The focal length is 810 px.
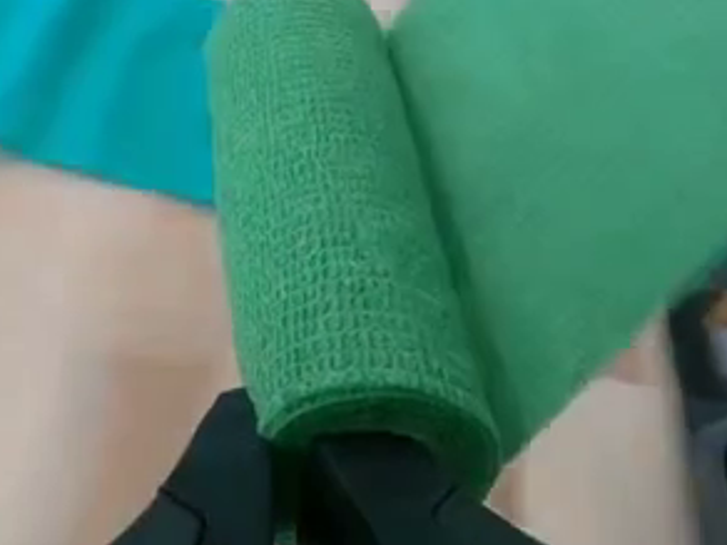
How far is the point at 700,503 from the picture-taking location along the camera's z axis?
0.833ft

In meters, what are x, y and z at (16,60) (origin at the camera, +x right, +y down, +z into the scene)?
(-0.119, -0.073, 0.261)

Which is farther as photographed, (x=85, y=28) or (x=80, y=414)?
(x=85, y=28)

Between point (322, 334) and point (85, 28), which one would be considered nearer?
point (322, 334)

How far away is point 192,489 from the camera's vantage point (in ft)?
0.236

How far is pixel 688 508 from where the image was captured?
255mm

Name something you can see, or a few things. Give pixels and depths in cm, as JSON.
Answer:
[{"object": "green bandage roll", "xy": [337, 227], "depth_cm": 10.8}]

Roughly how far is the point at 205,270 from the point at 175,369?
0.118 feet

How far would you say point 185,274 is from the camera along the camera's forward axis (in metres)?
0.242

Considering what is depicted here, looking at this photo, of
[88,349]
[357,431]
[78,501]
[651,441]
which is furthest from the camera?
[651,441]

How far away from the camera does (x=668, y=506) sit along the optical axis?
25.5 cm

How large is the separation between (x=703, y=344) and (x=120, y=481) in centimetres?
19.9

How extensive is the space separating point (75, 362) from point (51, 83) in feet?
0.343

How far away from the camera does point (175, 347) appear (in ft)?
0.746

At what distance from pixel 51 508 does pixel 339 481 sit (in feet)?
0.466

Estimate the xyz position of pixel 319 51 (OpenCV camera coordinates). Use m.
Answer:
(-0.008, -0.036, 0.135)

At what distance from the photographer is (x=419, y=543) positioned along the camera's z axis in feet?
0.216

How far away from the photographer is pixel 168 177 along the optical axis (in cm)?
25.8
